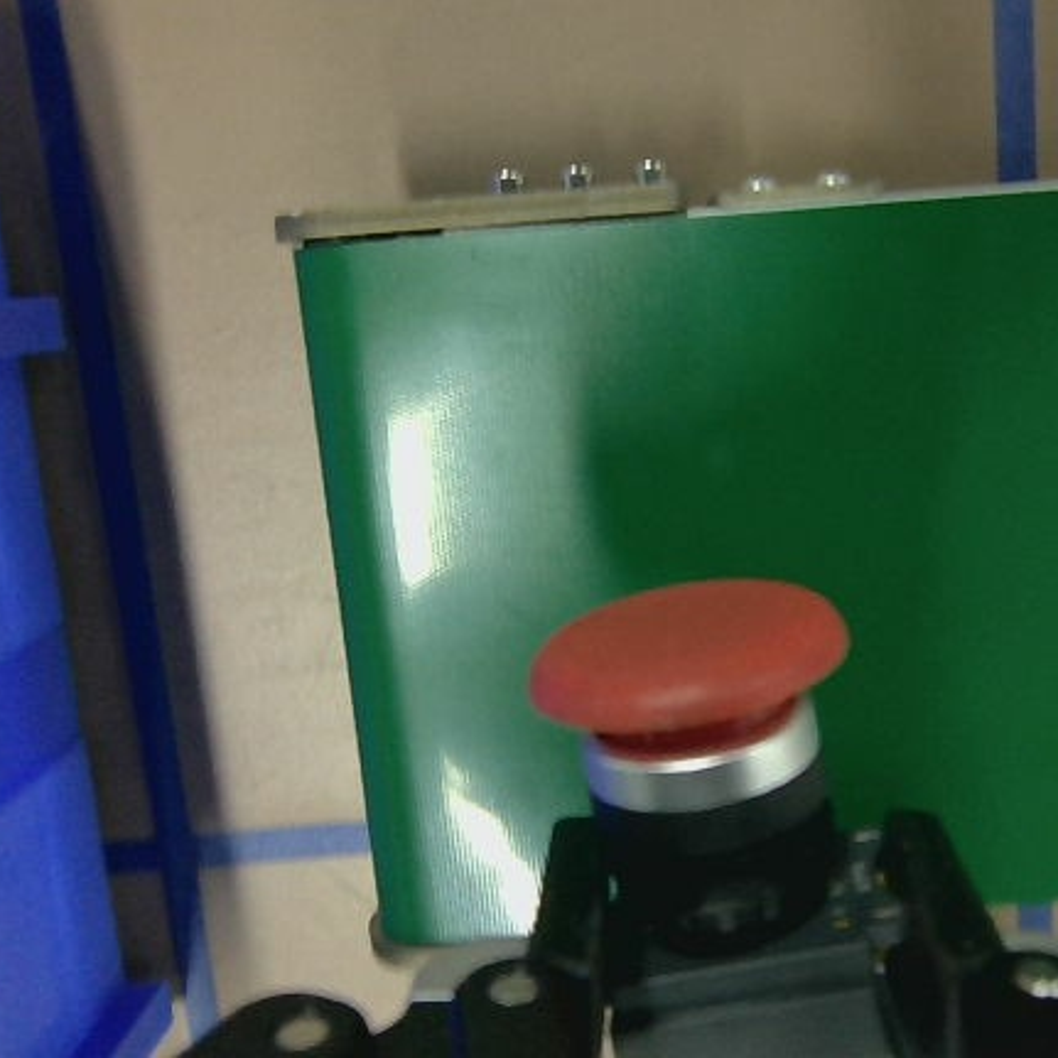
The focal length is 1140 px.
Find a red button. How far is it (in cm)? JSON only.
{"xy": [693, 654], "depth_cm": 15.0}
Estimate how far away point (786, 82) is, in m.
0.283
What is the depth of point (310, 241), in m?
0.223
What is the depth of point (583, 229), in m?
0.221
